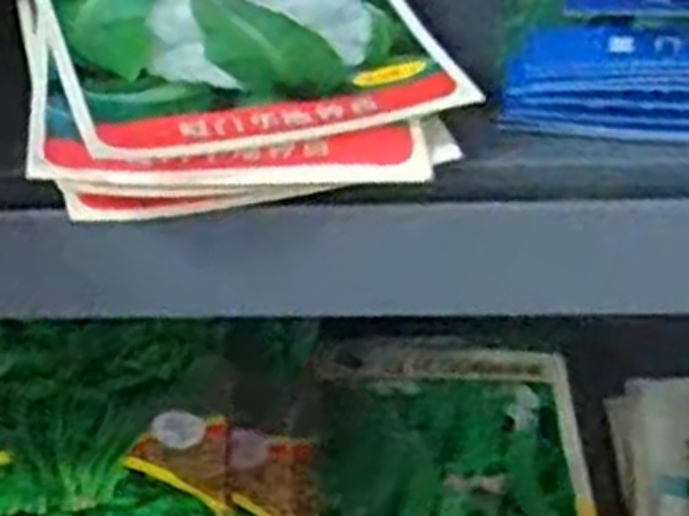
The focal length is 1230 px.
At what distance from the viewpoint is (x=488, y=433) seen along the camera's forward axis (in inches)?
22.57

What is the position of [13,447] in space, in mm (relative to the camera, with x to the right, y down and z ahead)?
(-130, 75, 473)

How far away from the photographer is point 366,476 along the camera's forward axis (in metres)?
0.553

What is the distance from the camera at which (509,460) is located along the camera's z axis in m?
0.563

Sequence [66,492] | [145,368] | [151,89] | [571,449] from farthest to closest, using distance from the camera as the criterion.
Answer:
1. [571,449]
2. [145,368]
3. [66,492]
4. [151,89]

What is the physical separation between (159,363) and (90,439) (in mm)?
50

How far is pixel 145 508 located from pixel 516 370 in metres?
0.223

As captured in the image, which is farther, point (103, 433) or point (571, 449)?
point (571, 449)

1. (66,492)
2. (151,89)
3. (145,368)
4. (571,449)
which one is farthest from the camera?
(571,449)

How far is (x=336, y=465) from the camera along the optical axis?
55.4 centimetres

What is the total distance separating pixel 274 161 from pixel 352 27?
0.050 metres

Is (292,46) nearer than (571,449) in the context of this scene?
Yes

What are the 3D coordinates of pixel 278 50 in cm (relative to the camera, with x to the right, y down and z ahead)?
(-1.6, -4.9, 29.7)

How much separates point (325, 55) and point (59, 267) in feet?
0.270

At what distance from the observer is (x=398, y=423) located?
57.4cm

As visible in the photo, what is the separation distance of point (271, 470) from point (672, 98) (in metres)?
0.257

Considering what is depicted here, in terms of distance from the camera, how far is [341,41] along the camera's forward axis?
11.99 inches

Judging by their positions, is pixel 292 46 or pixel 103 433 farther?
pixel 103 433

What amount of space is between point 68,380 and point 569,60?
29.4cm

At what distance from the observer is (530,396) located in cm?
59.2

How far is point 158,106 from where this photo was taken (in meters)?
0.277

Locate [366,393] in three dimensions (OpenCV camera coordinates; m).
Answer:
(0.010, 0.064, 0.585)

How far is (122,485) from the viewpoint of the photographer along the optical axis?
0.460 meters
